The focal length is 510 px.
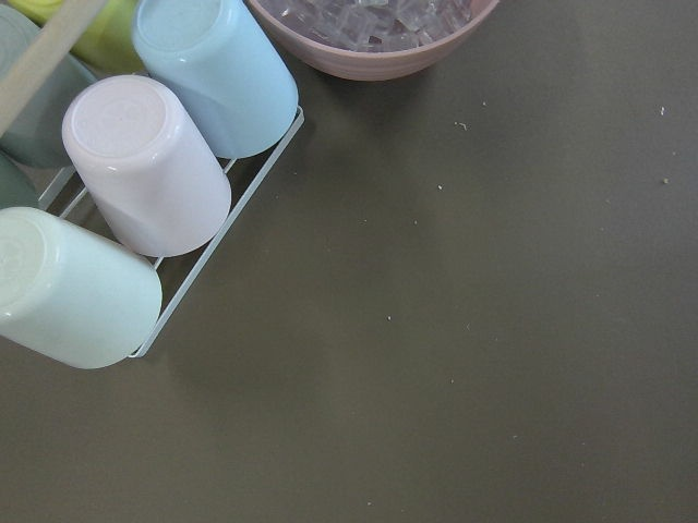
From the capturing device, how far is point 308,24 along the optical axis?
0.369m

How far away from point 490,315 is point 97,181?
0.933ft

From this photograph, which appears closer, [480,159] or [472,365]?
[472,365]

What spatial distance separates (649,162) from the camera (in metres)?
0.412

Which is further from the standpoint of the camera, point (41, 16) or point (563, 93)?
point (563, 93)

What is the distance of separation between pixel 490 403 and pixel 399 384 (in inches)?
2.73

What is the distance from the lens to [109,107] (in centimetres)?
24.6

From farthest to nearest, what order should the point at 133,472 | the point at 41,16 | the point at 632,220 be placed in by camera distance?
the point at 632,220 → the point at 133,472 → the point at 41,16

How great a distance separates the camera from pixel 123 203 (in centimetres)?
25.9

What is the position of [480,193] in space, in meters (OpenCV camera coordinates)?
(0.105, -0.057, 0.407)

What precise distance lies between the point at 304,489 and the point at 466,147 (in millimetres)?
293

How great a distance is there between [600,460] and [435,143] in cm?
27.3

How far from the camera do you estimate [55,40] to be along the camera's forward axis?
0.778ft

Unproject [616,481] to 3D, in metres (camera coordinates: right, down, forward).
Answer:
(0.198, 0.160, 0.374)

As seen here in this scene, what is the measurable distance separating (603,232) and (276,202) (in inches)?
10.28

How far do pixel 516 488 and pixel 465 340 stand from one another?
0.113 m

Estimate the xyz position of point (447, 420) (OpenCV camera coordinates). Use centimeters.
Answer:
(7.3, 11.6, 38.0)

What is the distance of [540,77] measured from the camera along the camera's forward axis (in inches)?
16.64

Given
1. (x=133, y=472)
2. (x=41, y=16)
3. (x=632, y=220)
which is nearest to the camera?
(x=41, y=16)

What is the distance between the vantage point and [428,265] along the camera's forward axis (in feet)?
1.304

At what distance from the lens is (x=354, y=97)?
41.9 cm

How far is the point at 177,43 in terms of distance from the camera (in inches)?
9.85

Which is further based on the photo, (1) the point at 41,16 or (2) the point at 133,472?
(2) the point at 133,472
